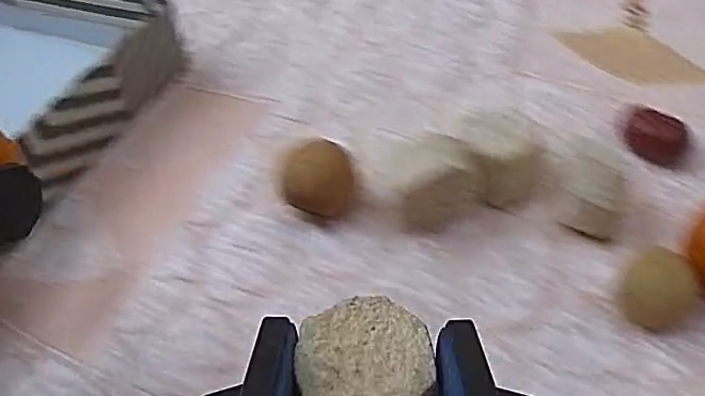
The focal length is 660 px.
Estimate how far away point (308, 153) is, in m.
0.219
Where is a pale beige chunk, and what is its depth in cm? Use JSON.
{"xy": [366, 385], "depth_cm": 11.0}
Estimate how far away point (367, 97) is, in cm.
27.3
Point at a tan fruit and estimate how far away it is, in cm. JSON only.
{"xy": [318, 177], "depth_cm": 21.4}
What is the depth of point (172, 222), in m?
0.232
